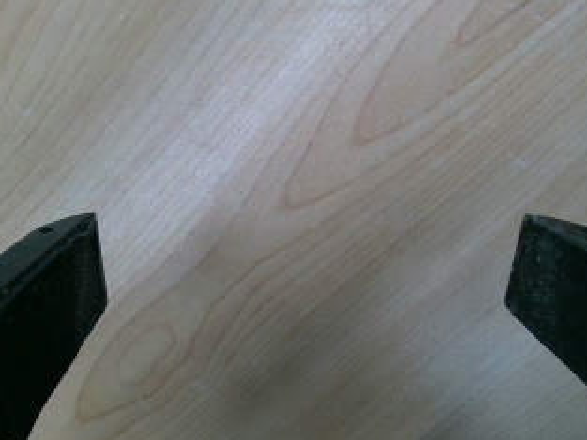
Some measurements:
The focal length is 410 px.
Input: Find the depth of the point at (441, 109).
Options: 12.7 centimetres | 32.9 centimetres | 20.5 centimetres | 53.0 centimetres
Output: 12.7 centimetres
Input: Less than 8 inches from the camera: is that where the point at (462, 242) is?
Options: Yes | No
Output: Yes
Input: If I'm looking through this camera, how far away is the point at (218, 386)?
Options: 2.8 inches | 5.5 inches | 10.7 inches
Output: 5.5 inches
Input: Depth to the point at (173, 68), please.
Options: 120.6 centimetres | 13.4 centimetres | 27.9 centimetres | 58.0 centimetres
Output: 13.4 centimetres
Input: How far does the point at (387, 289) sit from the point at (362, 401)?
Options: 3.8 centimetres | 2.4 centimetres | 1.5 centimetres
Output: 3.8 centimetres
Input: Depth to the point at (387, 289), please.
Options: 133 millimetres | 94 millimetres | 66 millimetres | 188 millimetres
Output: 133 millimetres
